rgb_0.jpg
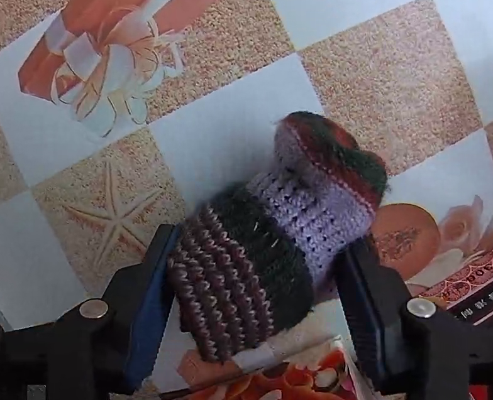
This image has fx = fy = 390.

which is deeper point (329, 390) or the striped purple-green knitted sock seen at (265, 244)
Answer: point (329, 390)
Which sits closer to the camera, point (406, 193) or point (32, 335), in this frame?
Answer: point (32, 335)
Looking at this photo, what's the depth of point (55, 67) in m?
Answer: about 0.143 meters
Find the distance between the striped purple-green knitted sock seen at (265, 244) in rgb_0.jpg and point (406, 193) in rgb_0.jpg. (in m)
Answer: about 0.086 meters
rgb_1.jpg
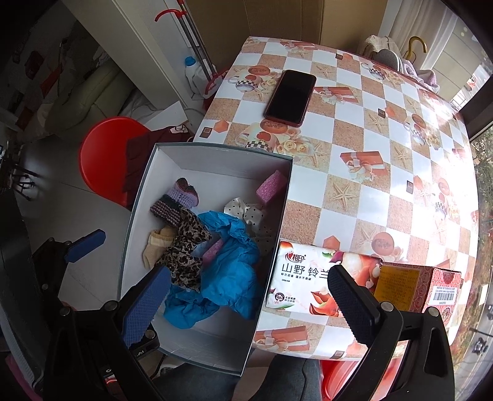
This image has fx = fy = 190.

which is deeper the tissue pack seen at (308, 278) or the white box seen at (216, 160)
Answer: the white box
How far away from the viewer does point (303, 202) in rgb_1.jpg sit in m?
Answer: about 0.303 meters
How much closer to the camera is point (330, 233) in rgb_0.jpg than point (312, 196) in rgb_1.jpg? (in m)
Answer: 0.202 meters
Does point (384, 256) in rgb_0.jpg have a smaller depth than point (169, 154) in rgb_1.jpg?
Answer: yes
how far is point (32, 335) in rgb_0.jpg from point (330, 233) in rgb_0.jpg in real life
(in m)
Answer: about 0.079 meters
